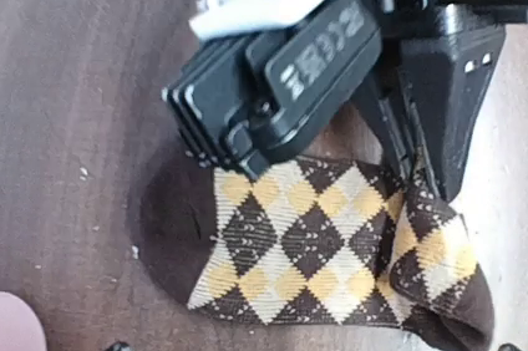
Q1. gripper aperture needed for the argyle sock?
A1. Approximately 7.3 cm.

